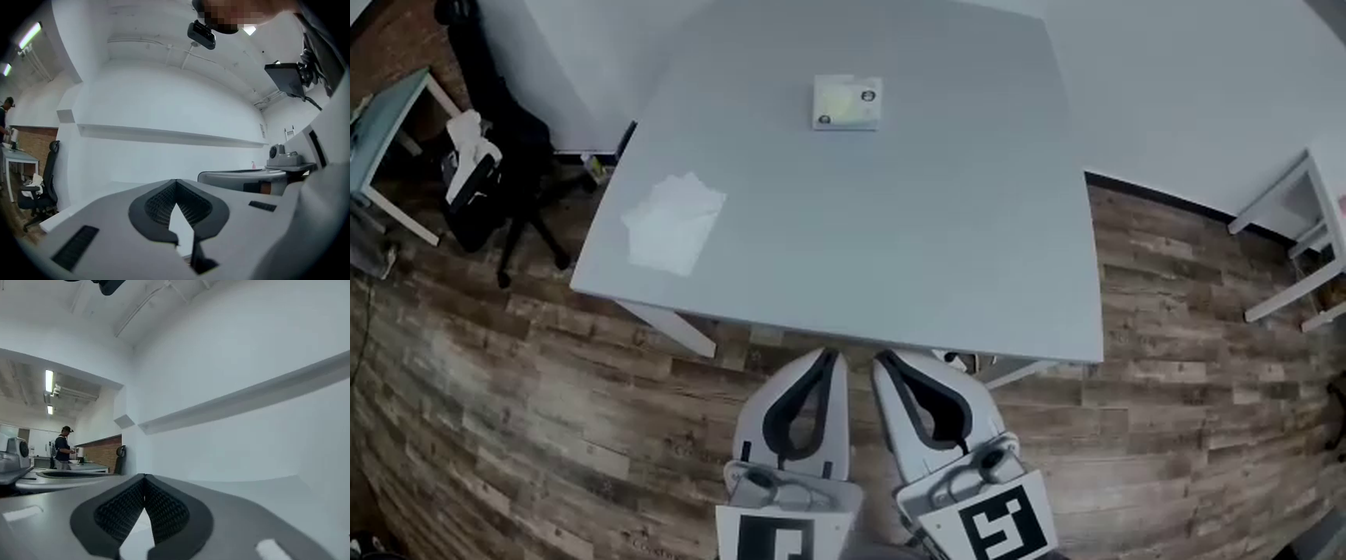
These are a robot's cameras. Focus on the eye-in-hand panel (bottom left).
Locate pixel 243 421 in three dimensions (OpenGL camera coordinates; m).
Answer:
(0.628, -0.016, -1.045)

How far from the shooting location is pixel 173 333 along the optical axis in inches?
59.68

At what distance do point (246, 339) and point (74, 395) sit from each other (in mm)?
4586

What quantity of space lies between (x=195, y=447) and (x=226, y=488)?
0.532 m

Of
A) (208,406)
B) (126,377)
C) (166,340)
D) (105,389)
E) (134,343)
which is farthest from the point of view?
(105,389)

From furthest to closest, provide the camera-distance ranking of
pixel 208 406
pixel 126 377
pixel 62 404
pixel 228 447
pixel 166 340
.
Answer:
1. pixel 62 404
2. pixel 126 377
3. pixel 166 340
4. pixel 208 406
5. pixel 228 447

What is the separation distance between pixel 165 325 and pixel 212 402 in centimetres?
156.8

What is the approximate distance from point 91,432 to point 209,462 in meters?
3.836

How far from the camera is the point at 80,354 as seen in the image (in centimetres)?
124.6

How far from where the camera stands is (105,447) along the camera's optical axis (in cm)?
284.2

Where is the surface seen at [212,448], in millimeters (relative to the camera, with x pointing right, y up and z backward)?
(380, -287, -1182)

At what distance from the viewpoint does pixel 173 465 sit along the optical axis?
1416mm

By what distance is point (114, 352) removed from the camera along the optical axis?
1762 mm

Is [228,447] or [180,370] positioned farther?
[180,370]

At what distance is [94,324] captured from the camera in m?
1.499

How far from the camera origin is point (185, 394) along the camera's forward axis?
1.277 meters

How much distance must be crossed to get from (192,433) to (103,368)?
1645 millimetres

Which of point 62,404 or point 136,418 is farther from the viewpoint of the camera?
point 62,404

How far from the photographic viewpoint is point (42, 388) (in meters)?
2.733

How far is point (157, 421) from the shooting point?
5.204 feet

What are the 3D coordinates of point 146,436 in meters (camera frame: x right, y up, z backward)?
(-0.441, -0.257, -1.773)

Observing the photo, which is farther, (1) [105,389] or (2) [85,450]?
(2) [85,450]

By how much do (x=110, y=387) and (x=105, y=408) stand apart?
1343mm
